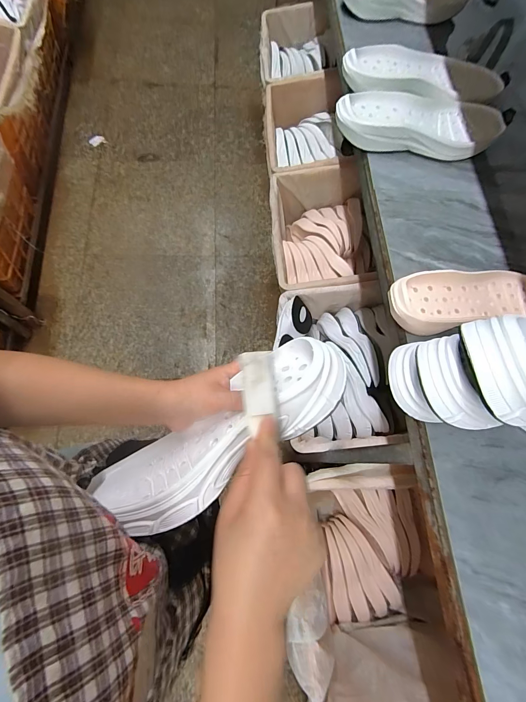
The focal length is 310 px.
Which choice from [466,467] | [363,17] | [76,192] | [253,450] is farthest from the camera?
[76,192]

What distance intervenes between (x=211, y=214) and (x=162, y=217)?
0.829 feet

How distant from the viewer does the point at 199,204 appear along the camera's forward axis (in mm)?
1631

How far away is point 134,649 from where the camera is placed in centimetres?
19.4

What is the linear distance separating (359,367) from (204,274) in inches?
37.69

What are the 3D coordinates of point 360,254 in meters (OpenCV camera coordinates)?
(0.352, -0.347, 1.136)

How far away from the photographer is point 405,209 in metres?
0.509

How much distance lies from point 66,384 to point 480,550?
1.591 feet

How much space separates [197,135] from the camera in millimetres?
1804

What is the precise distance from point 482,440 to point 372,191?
408mm

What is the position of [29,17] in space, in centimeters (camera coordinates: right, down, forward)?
(-98.9, -141.3, 133.3)

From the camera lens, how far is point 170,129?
5.644 ft

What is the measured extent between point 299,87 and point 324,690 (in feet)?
6.055

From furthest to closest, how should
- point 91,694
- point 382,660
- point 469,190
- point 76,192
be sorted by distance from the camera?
point 76,192
point 382,660
point 469,190
point 91,694

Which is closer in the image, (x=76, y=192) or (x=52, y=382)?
(x=52, y=382)

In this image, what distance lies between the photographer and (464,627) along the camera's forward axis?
13.18 inches

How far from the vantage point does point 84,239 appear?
1.525m

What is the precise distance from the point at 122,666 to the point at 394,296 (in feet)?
1.404

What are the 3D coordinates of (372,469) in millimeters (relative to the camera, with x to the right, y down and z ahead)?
(271, 294, 783)

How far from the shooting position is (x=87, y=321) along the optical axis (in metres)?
1.389

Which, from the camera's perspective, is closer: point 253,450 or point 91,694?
point 91,694

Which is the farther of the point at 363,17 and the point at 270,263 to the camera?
the point at 270,263

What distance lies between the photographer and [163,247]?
1.552 m
